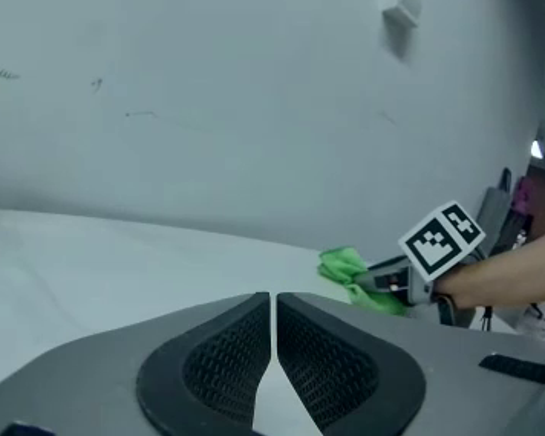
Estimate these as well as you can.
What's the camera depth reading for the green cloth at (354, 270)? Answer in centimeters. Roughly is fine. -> 38
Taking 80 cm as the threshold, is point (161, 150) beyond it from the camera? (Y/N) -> N
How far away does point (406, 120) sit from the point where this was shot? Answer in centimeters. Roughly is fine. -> 51
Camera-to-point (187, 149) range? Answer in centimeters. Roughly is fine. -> 36
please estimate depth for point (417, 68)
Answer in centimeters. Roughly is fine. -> 46
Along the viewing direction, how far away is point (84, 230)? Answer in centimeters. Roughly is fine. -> 29
